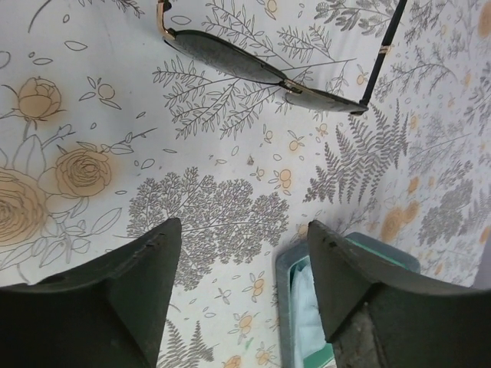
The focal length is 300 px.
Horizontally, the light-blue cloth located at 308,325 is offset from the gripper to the right.
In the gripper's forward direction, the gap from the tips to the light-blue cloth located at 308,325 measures 0.3 inches.
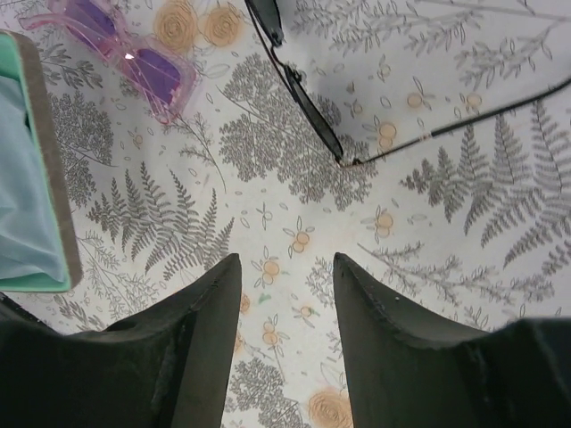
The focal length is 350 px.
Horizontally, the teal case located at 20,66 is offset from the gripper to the left.
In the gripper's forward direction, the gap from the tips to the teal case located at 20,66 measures 4.1 inches.
